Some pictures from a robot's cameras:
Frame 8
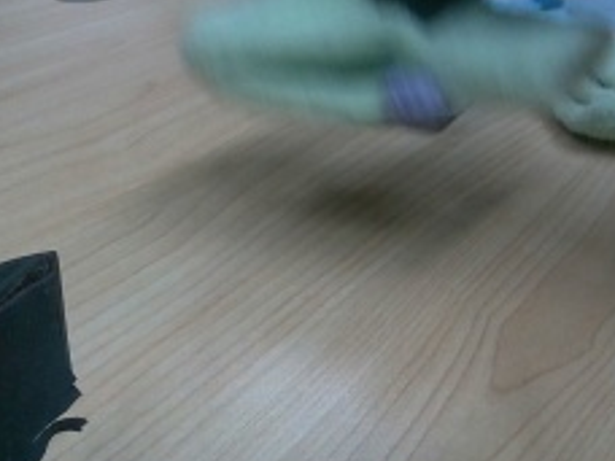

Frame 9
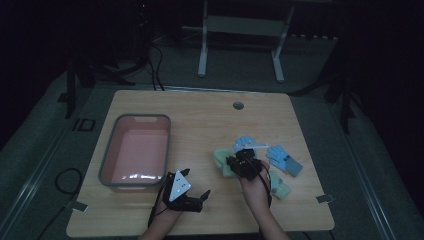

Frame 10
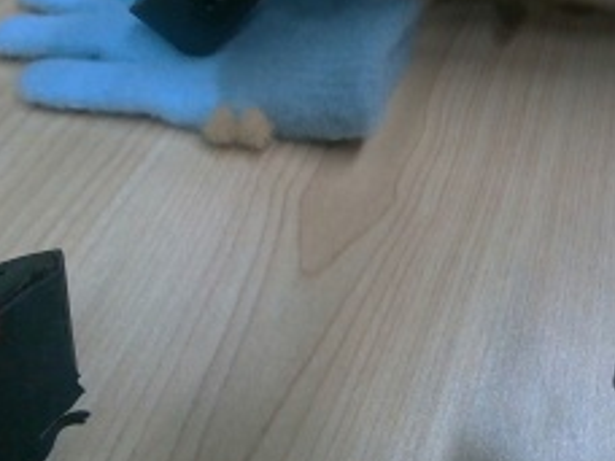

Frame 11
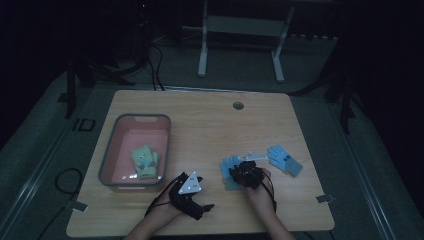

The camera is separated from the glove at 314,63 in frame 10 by 6 inches.
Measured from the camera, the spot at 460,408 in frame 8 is 6 inches away.
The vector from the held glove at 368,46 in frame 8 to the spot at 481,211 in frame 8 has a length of 3 inches.
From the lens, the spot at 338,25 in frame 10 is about 7 inches away.
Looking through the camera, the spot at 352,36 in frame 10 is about 7 inches away.
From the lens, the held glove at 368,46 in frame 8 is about 6 inches away.
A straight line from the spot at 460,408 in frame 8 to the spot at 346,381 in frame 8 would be 1 inch long.
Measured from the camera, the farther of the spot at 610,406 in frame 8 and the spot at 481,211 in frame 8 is the spot at 481,211 in frame 8.
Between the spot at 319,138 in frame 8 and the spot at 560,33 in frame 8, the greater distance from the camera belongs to the spot at 319,138 in frame 8.
